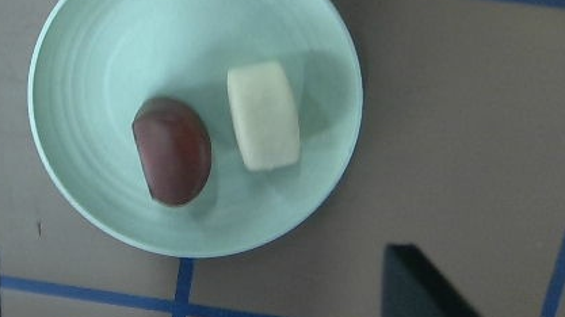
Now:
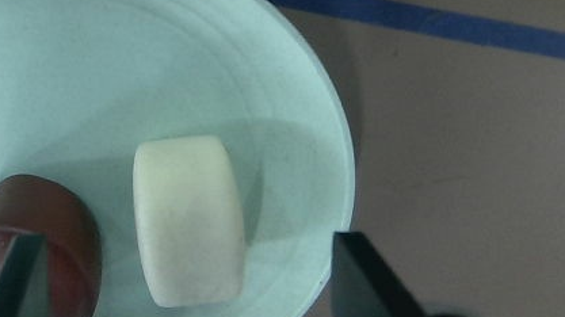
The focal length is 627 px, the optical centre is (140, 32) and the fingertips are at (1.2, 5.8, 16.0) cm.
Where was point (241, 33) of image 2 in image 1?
out of view
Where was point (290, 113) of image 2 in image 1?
[319, 44]
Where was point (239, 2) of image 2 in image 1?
out of view
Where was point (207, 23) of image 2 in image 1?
out of view
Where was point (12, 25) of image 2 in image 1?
[150, 2]
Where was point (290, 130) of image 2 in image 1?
[320, 56]
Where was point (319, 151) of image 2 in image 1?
[339, 67]
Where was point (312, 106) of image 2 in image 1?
[332, 39]
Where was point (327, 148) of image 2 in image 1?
[344, 65]
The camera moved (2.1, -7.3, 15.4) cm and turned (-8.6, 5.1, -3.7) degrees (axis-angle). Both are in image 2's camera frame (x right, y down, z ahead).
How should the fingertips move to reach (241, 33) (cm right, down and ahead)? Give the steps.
Match in image 1: out of view, so can't triangulate
Estimated depth ~ 21.5 cm
Right of the camera = (x - centre x) * depth / focal length = (241 - 140) * 21.5 / 627 = 3.5 cm
Down from the camera = (y - centre y) * depth / focal length = (33 - 32) * 21.5 / 627 = 0.0 cm
Offset = (right, down, depth) - fingertips = (3.5, 0.0, 21.5) - (1.2, 5.8, 16.0) = (2.3, -5.8, 5.5) cm
Is that point where the fingertips would close? no
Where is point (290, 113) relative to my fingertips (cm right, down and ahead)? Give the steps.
Match in image 1: (319, 44)
Lens distortion: small
Corrected for the turn = (319, 44) rotated by (8.6, -5.1, 3.7) degrees = (263, -40)
Disparity in y = -40 - 113 = -153 px
Pixels from centre = -40 - 32 = -72 px
Depth = (focal length * move down - pixels from centre * move ahead) / disparity = (627 * (-7.3) - (-72) * 15.4) / (-153) = (-4577.1 - (-1108.8)) / (-153) = -3468.3 / (-153) = 22.7 cm
Right of the camera = (x - centre x) * depth / focal length = (290 - 140) * 22.7 / 627 = 5.4 cm
Down from the camera = (y - centre y) * depth / focal length = (113 - 32) * 22.7 / 627 = 2.9 cm
Offset = (right, down, depth) - fingertips = (5.4, 2.9, 22.7) - (1.2, 5.8, 16.0) = (4.2, -2.9, 6.7) cm
Is that point where the fingertips would close? no
